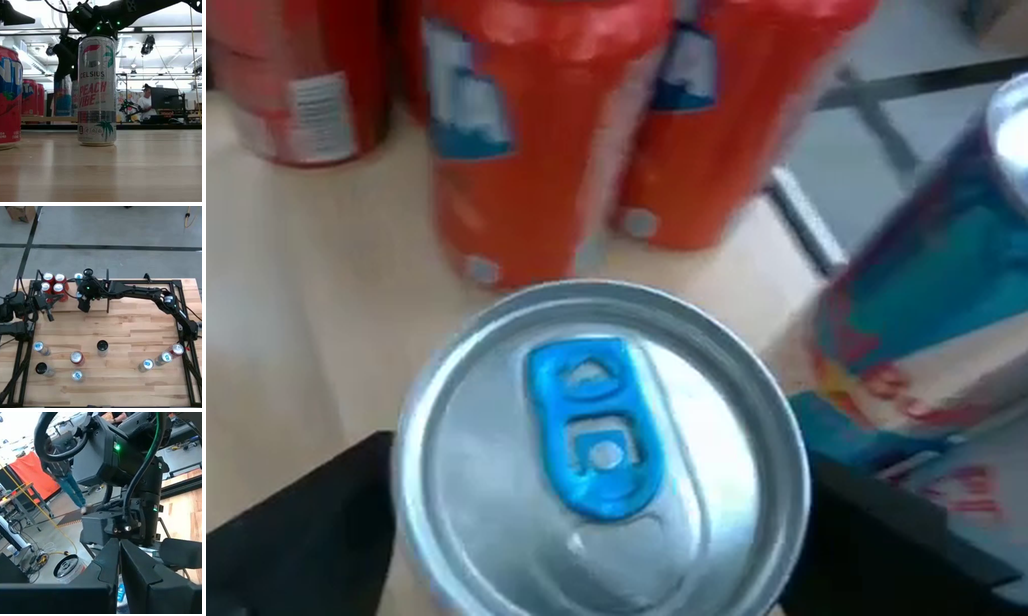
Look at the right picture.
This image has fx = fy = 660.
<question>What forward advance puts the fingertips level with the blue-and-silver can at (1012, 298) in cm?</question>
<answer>2.0 cm.</answer>
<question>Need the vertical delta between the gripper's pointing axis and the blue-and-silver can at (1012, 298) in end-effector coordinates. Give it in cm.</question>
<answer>Up: 2.3 cm.</answer>
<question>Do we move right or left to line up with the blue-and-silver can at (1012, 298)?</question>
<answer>Right.</answer>
